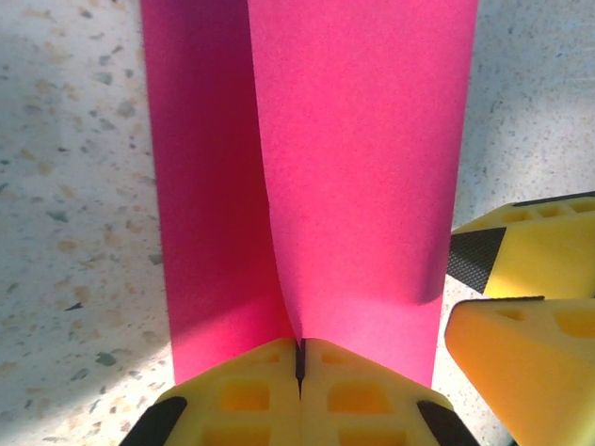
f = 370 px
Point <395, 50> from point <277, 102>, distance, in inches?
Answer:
Approximately 1.2 inches
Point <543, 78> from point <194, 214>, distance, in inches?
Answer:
Approximately 9.1 inches
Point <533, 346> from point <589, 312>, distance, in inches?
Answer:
Approximately 0.7 inches
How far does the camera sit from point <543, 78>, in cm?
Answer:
Approximately 21.7 centimeters
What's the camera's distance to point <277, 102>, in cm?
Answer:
Approximately 8.2 centimeters
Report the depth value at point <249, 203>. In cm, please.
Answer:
Approximately 9.1 centimeters
